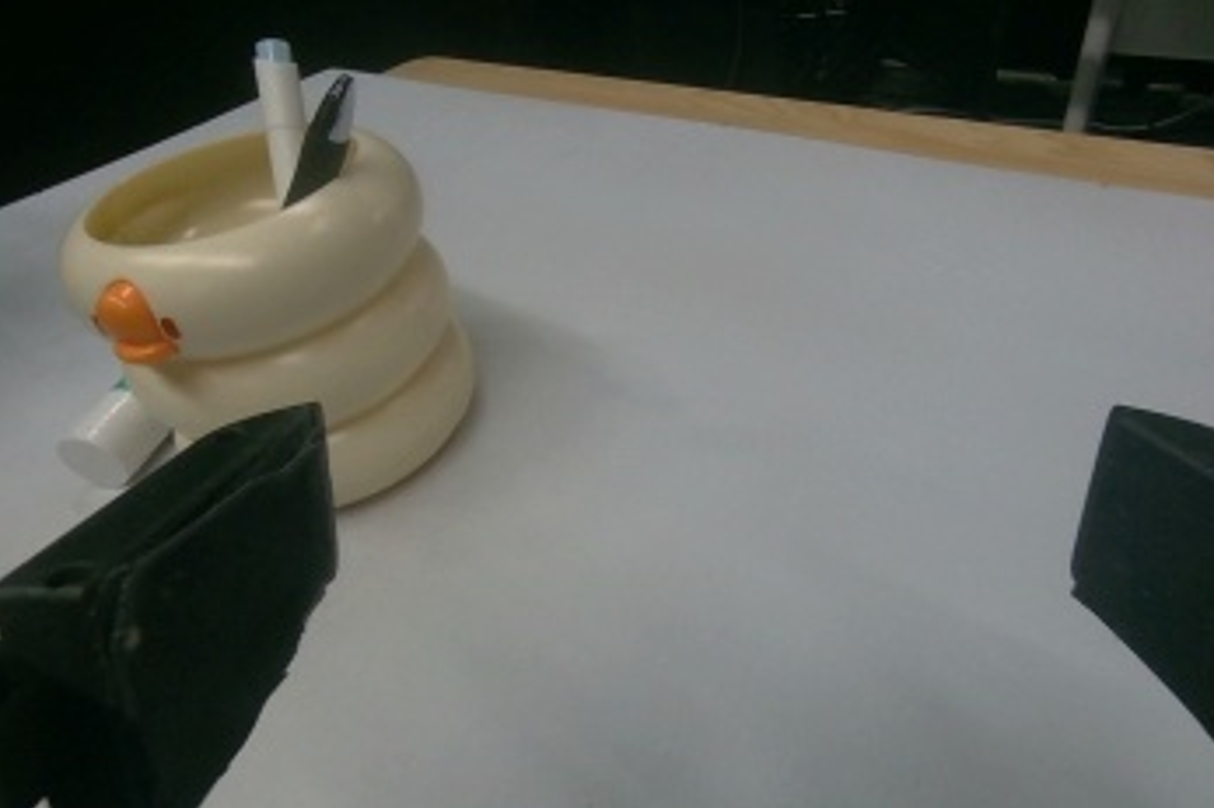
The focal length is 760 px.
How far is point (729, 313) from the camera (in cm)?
30.6
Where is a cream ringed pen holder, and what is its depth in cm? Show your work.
Pixel: (267, 309)
Edges: (125, 372), (442, 271)
Span in the image = √((442 − 125)² + (372 − 271)²) = 333 px
Real span ≈ 9.2 cm
Distance = focal length × real span ÷ span in the image = 760 × 9.2 ÷ 333 = 21.0 cm
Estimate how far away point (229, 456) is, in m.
0.07
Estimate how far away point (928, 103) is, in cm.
187.0
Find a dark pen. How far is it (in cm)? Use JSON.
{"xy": [323, 138], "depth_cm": 19.9}
